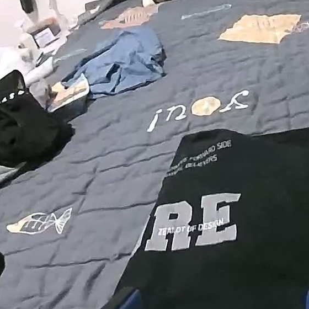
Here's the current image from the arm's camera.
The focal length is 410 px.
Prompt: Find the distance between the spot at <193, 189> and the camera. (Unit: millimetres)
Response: 522mm

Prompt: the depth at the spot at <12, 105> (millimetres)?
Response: 937mm

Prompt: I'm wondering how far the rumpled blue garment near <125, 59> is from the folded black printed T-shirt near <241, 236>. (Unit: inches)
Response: 29.7in

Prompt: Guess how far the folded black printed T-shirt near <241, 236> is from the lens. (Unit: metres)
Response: 0.429m

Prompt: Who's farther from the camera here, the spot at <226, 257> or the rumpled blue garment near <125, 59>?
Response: The rumpled blue garment near <125, 59>

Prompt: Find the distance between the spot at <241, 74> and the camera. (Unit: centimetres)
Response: 85.1cm

